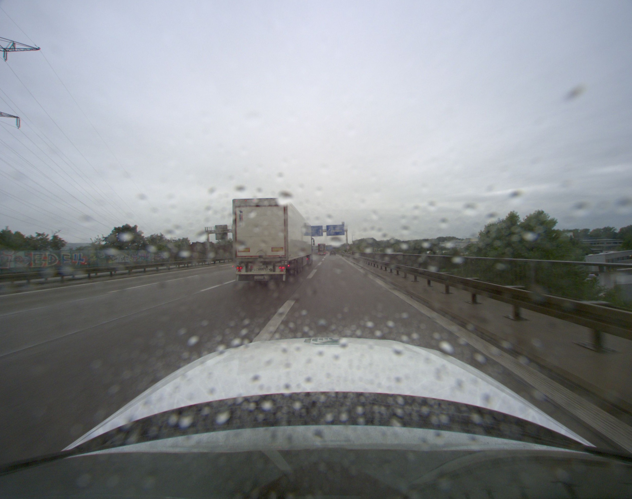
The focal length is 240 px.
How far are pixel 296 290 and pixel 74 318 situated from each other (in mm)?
6454

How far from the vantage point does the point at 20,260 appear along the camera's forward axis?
25846 millimetres

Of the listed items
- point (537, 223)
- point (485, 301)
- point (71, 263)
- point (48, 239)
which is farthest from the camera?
point (48, 239)

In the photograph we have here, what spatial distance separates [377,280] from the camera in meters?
11.5

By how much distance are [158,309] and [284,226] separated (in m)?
5.21

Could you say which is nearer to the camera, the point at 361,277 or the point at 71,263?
the point at 361,277

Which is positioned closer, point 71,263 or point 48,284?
point 48,284

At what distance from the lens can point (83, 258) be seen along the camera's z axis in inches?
1281

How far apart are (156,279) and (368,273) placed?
12869 millimetres

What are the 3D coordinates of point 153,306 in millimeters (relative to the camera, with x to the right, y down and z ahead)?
(-4899, 1683, 6944)

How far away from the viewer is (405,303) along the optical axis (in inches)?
257

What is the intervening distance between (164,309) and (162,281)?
796 cm

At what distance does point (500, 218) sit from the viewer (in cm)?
3036

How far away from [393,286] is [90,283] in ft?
51.1

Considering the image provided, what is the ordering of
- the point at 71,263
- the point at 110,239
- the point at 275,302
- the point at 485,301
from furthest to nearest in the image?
the point at 110,239 > the point at 71,263 > the point at 275,302 > the point at 485,301

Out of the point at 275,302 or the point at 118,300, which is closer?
the point at 275,302

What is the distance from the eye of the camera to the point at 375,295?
776 cm

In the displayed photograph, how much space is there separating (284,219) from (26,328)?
7.46m

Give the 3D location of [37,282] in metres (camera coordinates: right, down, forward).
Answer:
(-14.05, 1.70, 11.74)

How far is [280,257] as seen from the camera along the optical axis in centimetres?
991

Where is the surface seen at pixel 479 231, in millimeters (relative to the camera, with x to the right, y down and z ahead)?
(23337, -2385, 34695)

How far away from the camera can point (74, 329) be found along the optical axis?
494cm

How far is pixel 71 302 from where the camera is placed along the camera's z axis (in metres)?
7.80
